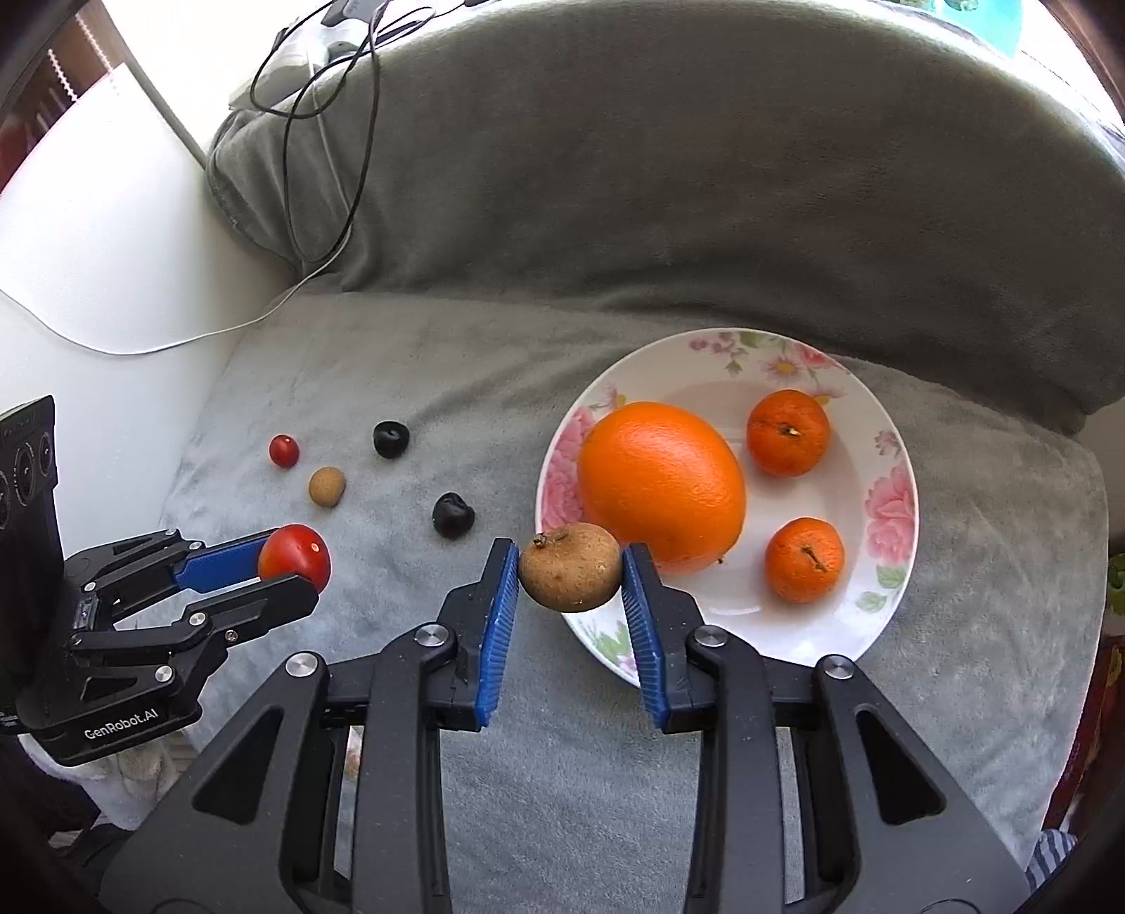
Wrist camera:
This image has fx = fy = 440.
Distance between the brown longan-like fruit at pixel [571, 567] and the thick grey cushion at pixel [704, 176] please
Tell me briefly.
Roughly 20 cm.
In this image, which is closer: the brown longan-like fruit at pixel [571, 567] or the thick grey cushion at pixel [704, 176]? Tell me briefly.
Closer: the brown longan-like fruit
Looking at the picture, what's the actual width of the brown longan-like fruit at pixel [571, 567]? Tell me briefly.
Roughly 3 cm.
